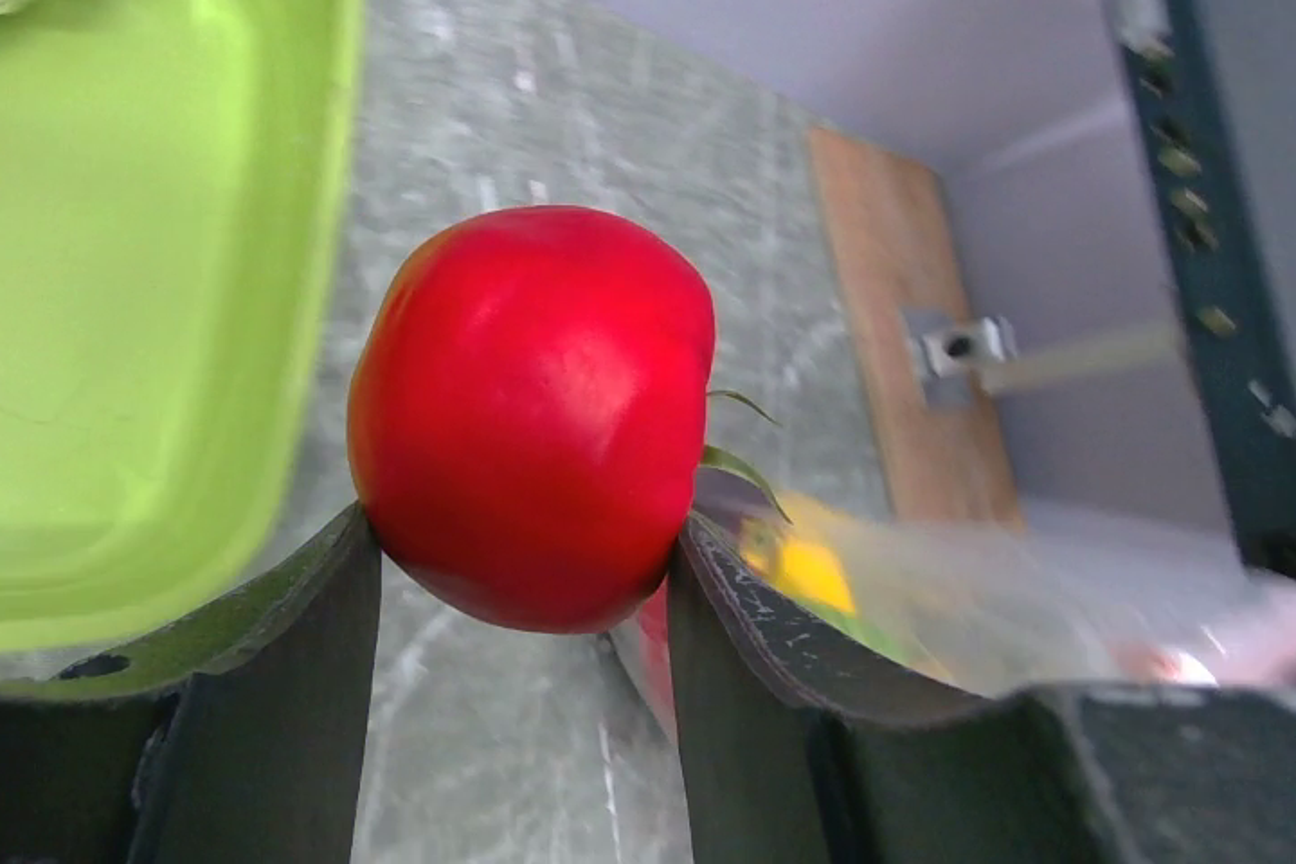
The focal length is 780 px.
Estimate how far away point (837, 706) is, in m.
0.06
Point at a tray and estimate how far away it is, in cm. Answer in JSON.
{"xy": [76, 162], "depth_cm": 32.6}
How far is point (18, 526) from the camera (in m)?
0.29
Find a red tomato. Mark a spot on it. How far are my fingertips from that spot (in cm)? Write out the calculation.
Where the fingertips would meet: at (533, 528), depth ≈ 14.9 cm
Red tomato: at (531, 373), depth ≈ 11.7 cm
Forward = object depth - fingertip depth = 11.7 - 14.9 = -3.2 cm
Right of the fingertips ≈ 0.1 cm
Down from the fingertips ≈ -2.7 cm
Total distance = √(forward² + right² + down²) = √((-3.2)² + 0.1² + (-2.7)²) = 4.2 cm
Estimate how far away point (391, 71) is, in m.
0.44
